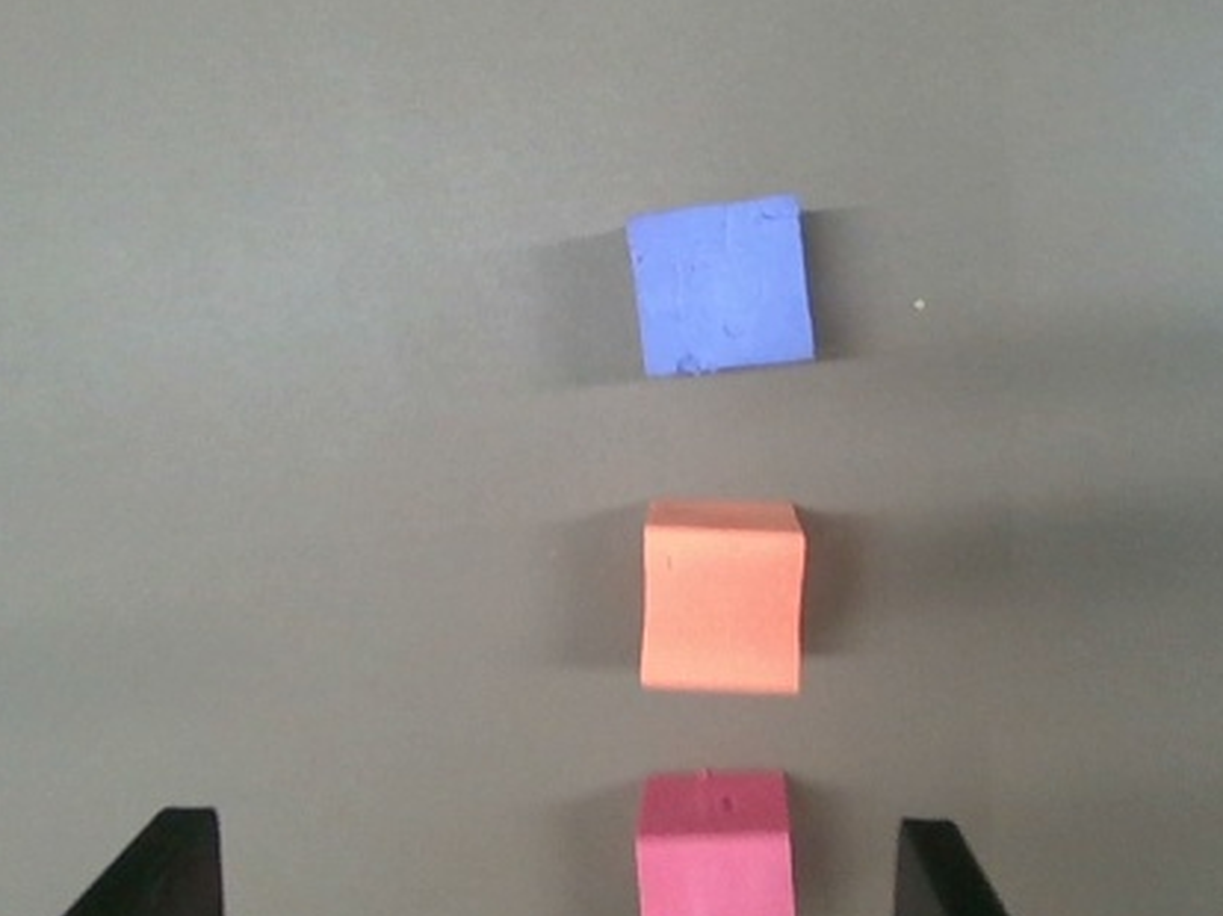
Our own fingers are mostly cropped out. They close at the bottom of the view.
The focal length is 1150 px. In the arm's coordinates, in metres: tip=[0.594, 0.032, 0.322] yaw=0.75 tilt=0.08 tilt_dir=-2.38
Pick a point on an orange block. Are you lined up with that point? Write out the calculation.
Orange block: at (725, 562)
Where the gripper would land: (660, 551)
Gap right in the picture ≈ 0.024 m
Gap up in the picture ≈ -0.005 m
Picture right, in the arm's axes = (cos(yaw), sin(yaw)) = (cos(0.75), sin(0.75)) = (0.732, 0.682)
Picture up, in the arm's axes = (-sin(yaw), cos(yaw)) = (-0.682, 0.732)
Move = gap right * picture right + gap up * picture up = 0.024 * (0.732, 0.682) + (-0.005) * (-0.682, 0.732) = (0.021, 0.013) m
Target = tip + move = (0.594, 0.032) + (0.021, 0.013) = (0.615, 0.045) m
Distance to move = sqrt(0.021^2 + 0.013^2) = 0.025 m
Lined up (within 0.02 m)? 0.025 >= 0.02, so no
